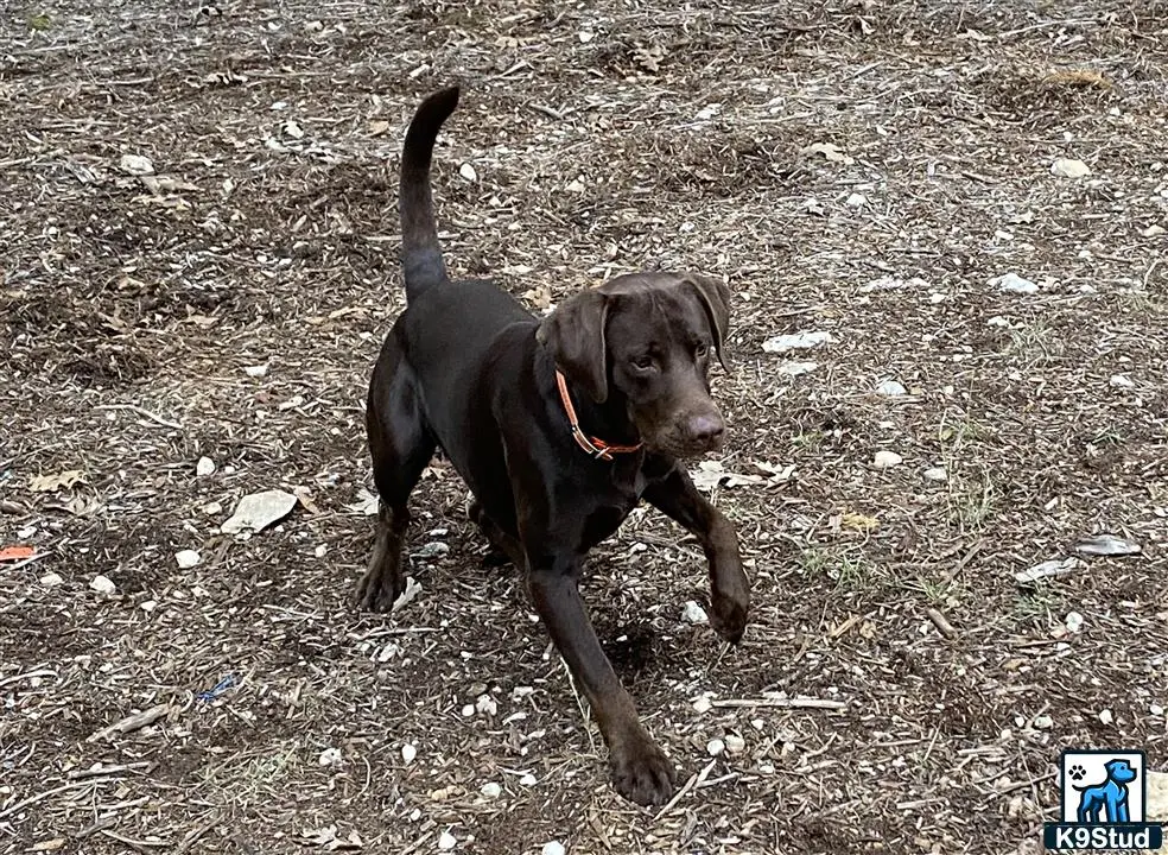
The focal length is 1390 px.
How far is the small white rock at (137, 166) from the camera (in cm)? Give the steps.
Opposite edges: (119, 164), (154, 168)
True span: about 16.3 cm
Span in pixels = sqrt((154 - 119)^2 + (168 - 164)^2) = 35 px
Depth = focal length * true span / span in pixels = 1390 * 16.3 / 35 = 647.3 cm
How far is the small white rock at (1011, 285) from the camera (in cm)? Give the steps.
Opposite edges: (989, 282), (1038, 289)
True span: about 19.9 cm
Span in pixels = sqrt((1038 - 989)^2 + (289 - 282)^2) = 49 px
Depth = focal length * true span / span in pixels = 1390 * 19.9 / 49 = 564.5 cm
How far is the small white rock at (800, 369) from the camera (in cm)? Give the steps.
Opposite edges: (777, 368), (816, 369)
True span: about 14.2 cm
Span in pixels = sqrt((816 - 777)^2 + (369 - 368)^2) = 39 px
Depth = focal length * true span / span in pixels = 1390 * 14.2 / 39 = 506.1 cm
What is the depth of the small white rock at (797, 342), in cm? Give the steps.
Opposite edges: (761, 347), (832, 336)
True span: about 26.9 cm
Span in pixels = sqrt((832 - 761)^2 + (347 - 336)^2) = 72 px
Depth = focal length * true span / span in pixels = 1390 * 26.9 / 72 = 519.3 cm
